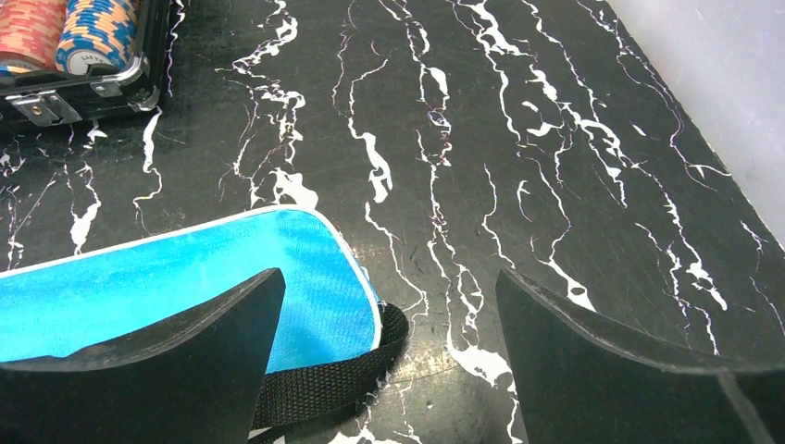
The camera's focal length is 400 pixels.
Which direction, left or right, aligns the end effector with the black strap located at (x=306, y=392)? left
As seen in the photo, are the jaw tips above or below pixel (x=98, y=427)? above
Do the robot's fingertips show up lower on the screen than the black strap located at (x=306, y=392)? no
